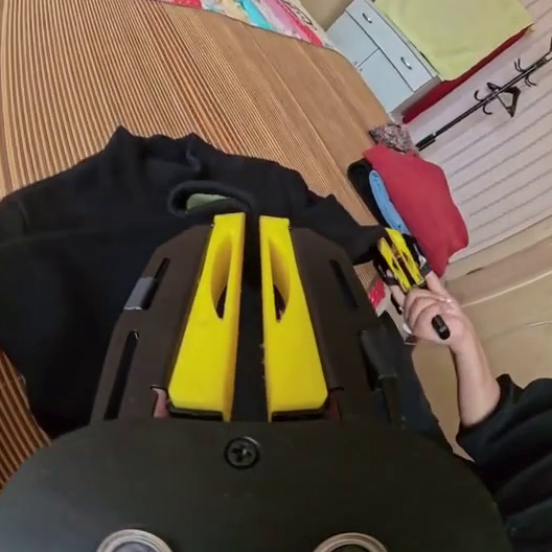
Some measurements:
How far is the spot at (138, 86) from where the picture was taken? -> 0.404 meters
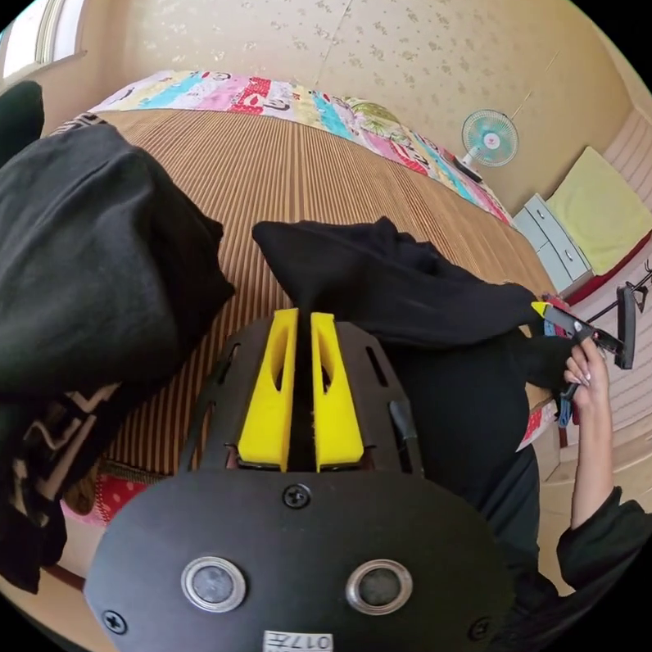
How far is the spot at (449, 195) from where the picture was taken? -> 0.775 meters
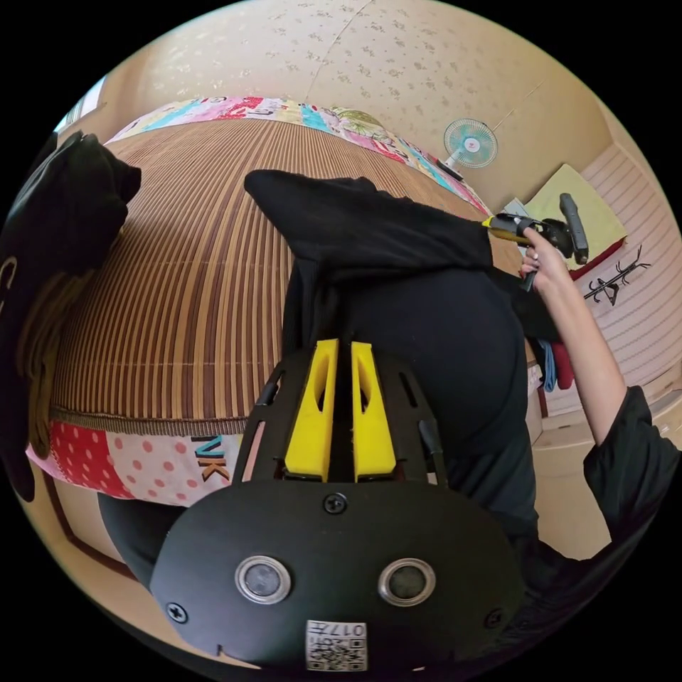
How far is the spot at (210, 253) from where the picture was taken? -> 0.172 meters
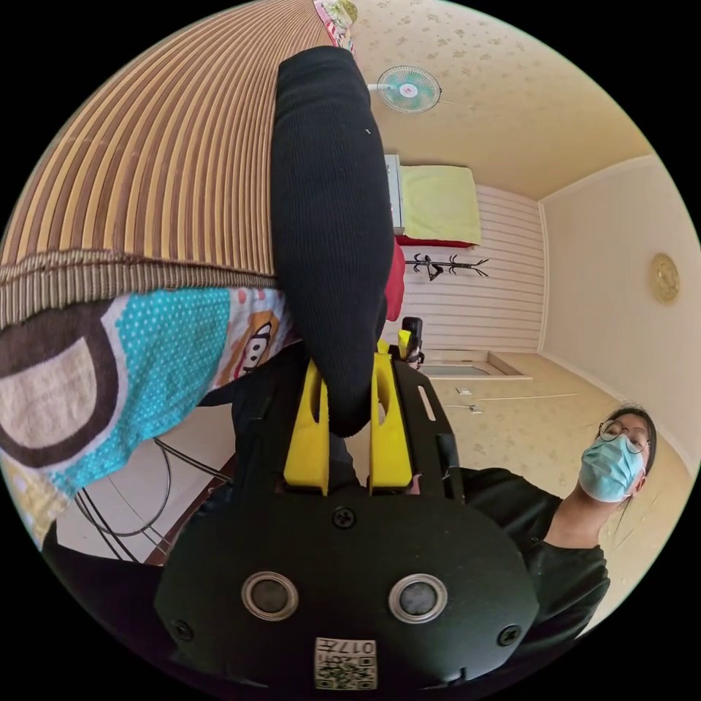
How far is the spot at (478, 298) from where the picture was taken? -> 2.394 meters
